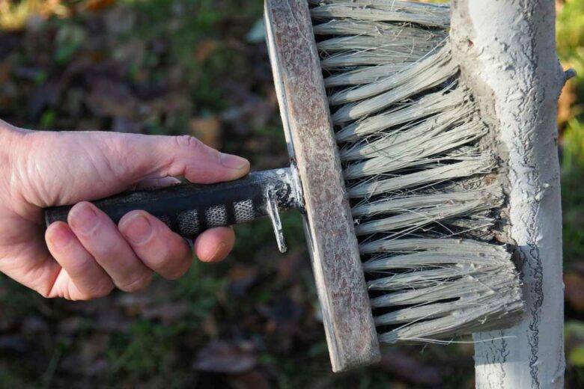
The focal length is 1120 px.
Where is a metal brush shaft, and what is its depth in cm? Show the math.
Location: (202, 201)
Edge pixels: (45, 217), (294, 192)
Apparent span = √((294 − 45)² + (217 − 192)²) = 250 px
Physical span ≈ 12.5 cm
Distance = focal length × physical span ÷ apparent span = 1120 × 12.5 ÷ 250 = 56.0 cm
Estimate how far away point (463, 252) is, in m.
0.538
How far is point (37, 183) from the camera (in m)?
0.602
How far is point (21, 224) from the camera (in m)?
0.626
